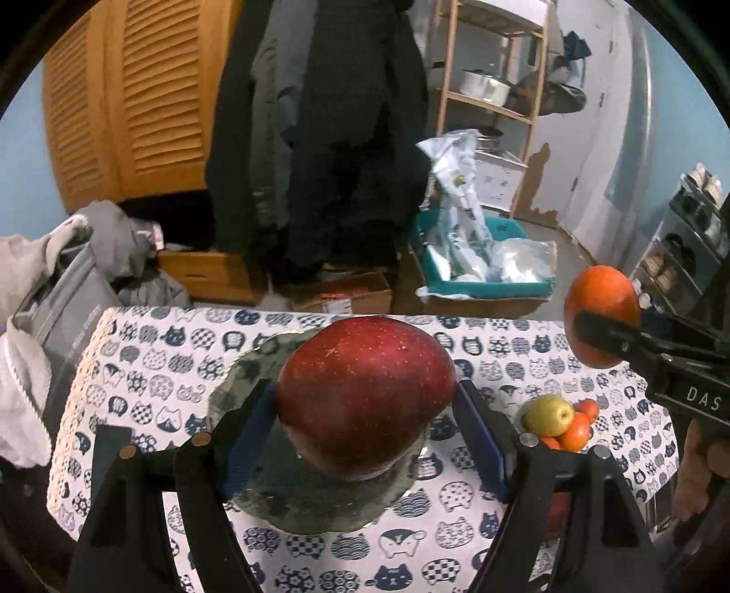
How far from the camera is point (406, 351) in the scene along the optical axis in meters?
0.095

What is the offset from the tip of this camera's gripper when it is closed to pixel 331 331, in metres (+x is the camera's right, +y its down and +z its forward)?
(-0.012, -0.026, -0.025)

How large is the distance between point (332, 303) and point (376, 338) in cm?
64.9

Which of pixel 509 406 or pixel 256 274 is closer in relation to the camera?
pixel 509 406

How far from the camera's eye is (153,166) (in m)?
0.506

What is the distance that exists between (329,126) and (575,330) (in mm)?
464

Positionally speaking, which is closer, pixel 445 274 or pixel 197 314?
pixel 197 314

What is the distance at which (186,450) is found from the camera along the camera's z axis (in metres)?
0.063

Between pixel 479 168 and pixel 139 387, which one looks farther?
pixel 479 168

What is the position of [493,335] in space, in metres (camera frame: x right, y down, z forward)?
(0.213, 0.045, 0.419)

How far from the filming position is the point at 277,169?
1.538 feet

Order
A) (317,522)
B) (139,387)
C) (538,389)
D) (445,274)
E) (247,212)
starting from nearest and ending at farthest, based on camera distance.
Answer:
1. (317,522)
2. (139,387)
3. (538,389)
4. (247,212)
5. (445,274)

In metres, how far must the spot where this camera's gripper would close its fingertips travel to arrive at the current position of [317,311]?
0.622

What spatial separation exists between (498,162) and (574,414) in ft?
2.205

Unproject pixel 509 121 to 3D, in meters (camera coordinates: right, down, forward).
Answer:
(0.565, -0.721, 0.794)

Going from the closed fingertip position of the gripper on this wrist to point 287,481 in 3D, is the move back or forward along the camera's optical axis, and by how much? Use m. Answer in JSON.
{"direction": "forward", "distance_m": 0.139}

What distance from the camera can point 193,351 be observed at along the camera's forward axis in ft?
1.172

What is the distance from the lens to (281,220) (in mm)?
550

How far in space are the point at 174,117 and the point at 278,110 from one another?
0.303 metres

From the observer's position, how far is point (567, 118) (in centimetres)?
106.1

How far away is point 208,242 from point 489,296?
31.82 inches

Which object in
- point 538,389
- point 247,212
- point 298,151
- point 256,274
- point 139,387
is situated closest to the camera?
point 139,387

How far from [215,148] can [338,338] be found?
567 mm

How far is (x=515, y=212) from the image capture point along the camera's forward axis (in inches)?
63.47

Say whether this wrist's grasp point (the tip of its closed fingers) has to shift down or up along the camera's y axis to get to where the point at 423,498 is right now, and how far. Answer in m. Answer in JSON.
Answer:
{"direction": "down", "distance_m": 0.176}

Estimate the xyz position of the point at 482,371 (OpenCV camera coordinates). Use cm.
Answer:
(17.7, 9.4, 38.0)

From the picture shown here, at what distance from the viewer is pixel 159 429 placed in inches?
10.89
